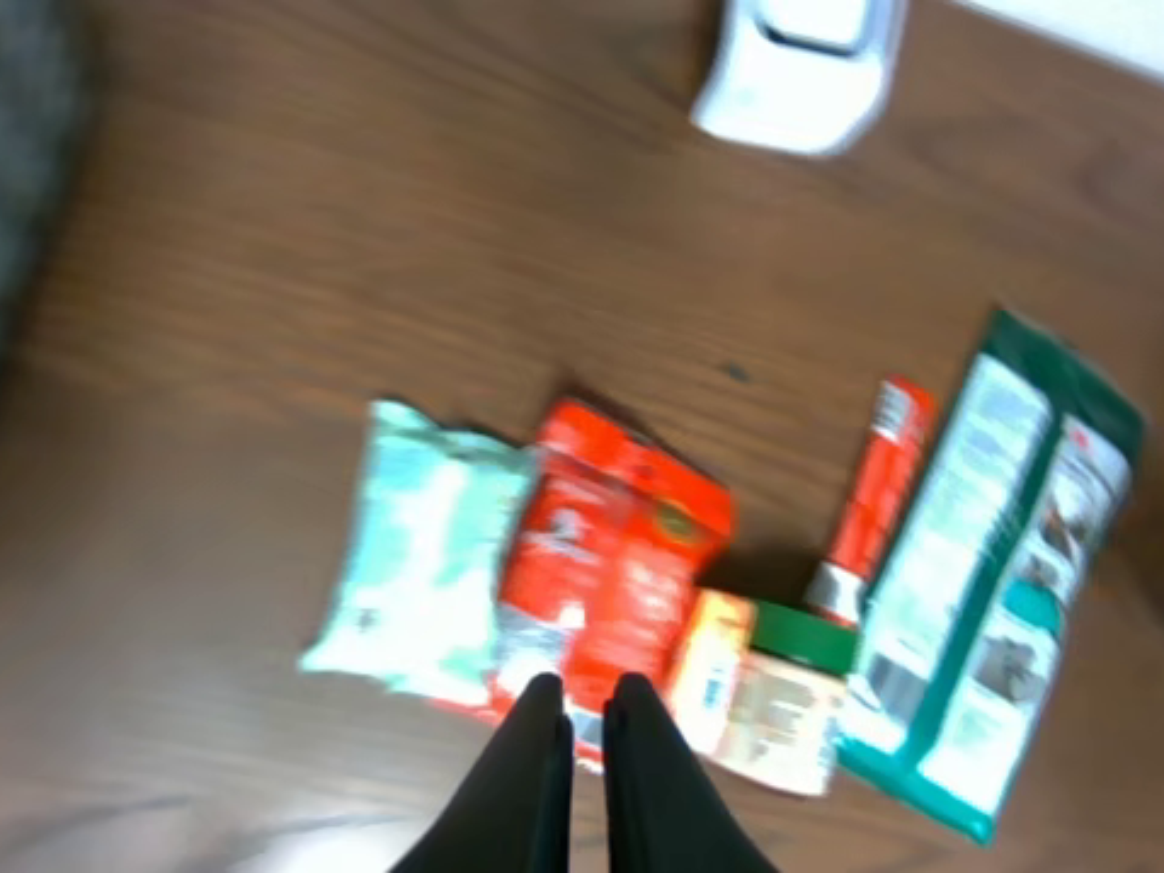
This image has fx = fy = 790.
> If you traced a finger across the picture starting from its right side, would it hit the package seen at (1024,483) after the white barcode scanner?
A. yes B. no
B. no
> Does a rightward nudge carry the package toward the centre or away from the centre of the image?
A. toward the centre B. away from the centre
B. away from the centre
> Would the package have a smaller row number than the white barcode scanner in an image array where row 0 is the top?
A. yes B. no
B. no
